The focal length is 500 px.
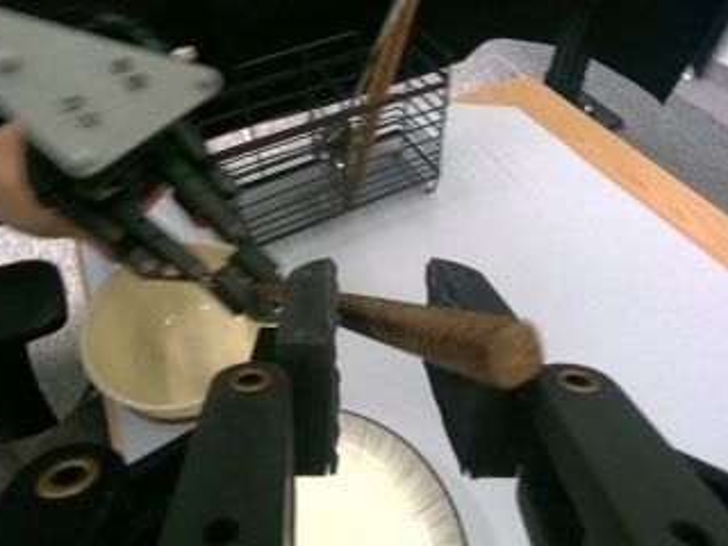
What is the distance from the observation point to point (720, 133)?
5.176 feet

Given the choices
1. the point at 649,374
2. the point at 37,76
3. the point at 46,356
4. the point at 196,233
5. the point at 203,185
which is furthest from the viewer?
the point at 46,356

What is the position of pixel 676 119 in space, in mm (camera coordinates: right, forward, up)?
(994, 1620, 490)

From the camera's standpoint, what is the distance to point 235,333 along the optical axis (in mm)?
357

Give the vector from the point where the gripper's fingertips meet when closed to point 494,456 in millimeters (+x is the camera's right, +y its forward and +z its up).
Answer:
(18, -33, -23)

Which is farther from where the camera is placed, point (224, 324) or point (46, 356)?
point (46, 356)

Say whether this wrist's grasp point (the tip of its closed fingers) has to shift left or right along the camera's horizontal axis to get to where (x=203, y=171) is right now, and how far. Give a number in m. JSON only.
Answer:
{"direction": "left", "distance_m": 0.082}

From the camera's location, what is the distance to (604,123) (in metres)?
1.59

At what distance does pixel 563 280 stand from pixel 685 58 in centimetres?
112.9

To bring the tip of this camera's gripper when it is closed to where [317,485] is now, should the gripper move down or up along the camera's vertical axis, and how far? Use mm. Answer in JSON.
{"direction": "down", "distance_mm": 132}

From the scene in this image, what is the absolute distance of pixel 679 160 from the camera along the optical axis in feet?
4.92

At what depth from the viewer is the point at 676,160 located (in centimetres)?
149.9

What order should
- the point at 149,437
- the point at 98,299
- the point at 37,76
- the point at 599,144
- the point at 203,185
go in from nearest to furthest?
the point at 37,76 < the point at 203,185 < the point at 98,299 < the point at 149,437 < the point at 599,144

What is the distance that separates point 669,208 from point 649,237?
76 mm

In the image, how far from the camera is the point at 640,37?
130.0 cm

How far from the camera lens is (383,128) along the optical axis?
55.8 centimetres

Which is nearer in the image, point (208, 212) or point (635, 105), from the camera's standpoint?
point (208, 212)

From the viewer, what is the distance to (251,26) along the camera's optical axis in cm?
110.7

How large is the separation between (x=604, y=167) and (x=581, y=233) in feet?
0.42

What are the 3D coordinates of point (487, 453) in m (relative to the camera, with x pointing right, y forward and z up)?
(0.019, 0.079, -0.029)

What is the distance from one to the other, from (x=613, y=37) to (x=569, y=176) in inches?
43.61

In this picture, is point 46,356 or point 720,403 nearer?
point 720,403

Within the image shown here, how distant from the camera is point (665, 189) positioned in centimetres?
52.8

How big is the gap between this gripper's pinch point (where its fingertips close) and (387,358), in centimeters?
28.5

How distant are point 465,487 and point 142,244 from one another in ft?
0.83

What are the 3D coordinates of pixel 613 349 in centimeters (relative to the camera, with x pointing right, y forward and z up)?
(19.3, 39.4, -5.9)

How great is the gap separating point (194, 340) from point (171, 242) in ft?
0.48
